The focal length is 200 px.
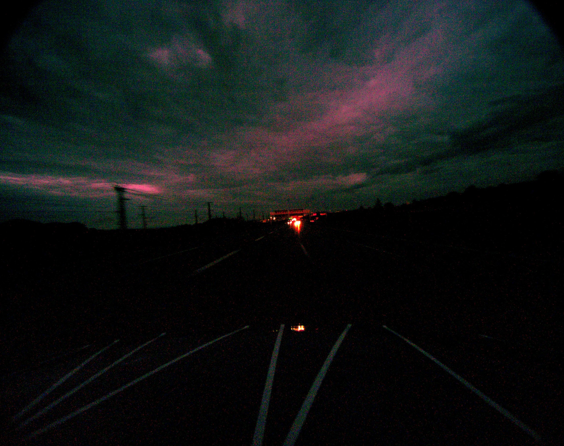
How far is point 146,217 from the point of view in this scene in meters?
77.6

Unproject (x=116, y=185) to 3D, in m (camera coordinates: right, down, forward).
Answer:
(-33.44, -7.98, 39.81)

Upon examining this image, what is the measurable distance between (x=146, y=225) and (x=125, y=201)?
43007 mm

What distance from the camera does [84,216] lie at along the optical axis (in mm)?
38096

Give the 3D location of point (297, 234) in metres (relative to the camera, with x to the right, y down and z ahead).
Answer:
(1.90, 1.22, 25.41)

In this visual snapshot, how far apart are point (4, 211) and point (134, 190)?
17070mm

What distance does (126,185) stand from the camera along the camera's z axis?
4089cm

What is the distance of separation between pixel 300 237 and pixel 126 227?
128ft

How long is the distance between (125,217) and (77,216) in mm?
7213

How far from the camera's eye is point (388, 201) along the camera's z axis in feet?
240

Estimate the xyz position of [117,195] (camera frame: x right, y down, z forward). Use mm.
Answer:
(-33443, -5935, 39917)

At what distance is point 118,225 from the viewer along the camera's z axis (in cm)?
3966

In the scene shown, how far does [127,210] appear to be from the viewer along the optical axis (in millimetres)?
41232

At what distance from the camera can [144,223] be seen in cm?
7712

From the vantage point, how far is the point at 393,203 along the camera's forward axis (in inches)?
2849

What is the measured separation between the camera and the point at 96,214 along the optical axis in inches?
1588
